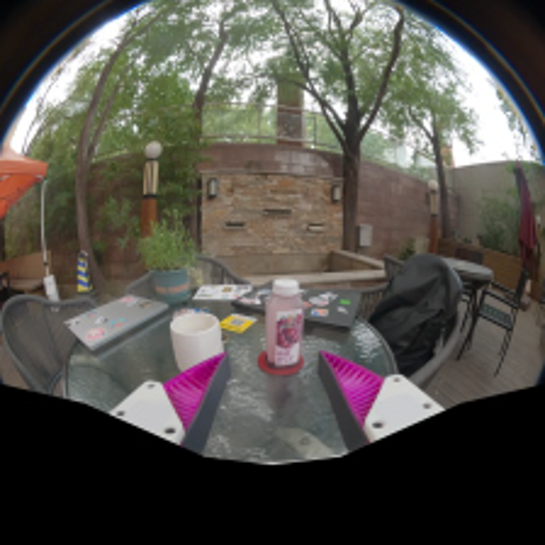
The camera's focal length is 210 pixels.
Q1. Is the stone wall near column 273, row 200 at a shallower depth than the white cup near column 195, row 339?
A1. no

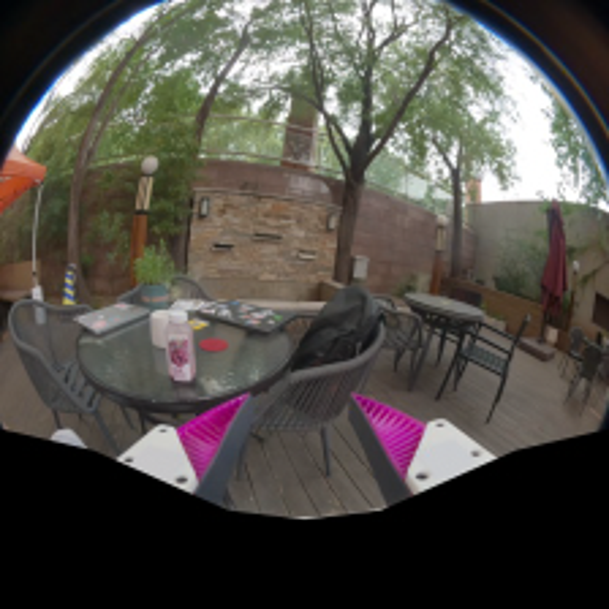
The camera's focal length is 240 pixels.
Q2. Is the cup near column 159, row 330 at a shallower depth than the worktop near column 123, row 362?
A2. no

